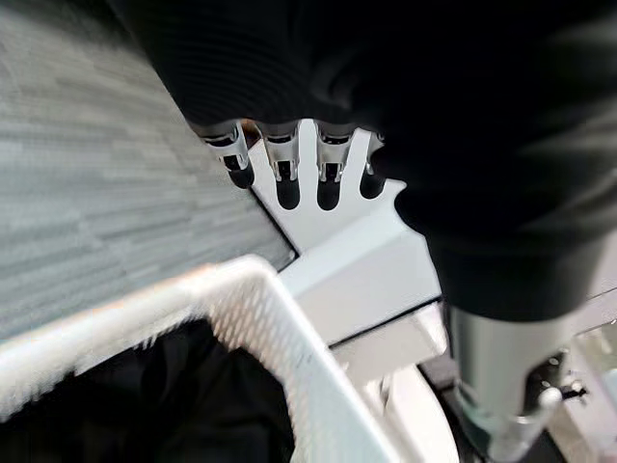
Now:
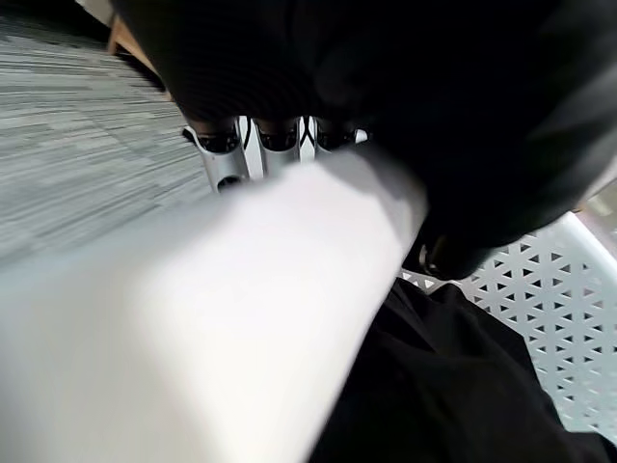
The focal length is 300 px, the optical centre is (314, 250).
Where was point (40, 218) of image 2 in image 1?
[93, 202]
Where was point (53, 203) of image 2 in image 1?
[107, 192]
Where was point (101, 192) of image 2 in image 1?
[147, 194]
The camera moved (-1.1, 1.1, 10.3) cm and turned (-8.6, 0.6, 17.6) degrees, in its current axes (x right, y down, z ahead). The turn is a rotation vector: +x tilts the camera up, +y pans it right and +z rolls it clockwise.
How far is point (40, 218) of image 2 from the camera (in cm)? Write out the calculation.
In image 1: (93, 202)
Lens distortion: small
With the camera's turn undone = (93, 202) rotated by (8.6, -0.6, -17.6) degrees = (73, 227)
Disparity in x = 73 - 40 = 33 px
Pixels from centre = 73 - 314 = -241 px
Depth = (focal length * move right - pixels from centre * move ahead) / disparity = (300 * (-1.1) - (-241) * 10.3) / 33 = (-330 - (-2482.3)) / 33 = 2152.3 / 33 = 65.2 cm
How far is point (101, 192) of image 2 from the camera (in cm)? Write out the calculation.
In image 1: (147, 194)
Lens distortion: small
With the camera's turn undone = (147, 194) rotated by (8.6, -0.6, -17.6) degrees = (122, 202)
Disparity in x = 122 - 101 = 21 px
Pixels from centre = 122 - 314 = -192 px
Depth = (focal length * move right - pixels from centre * move ahead) / disparity = (300 * (-1.1) - (-192) * 10.3) / 21 = (-330 - (-1977.6)) / 21 = 1647.6 / 21 = 78.5 cm
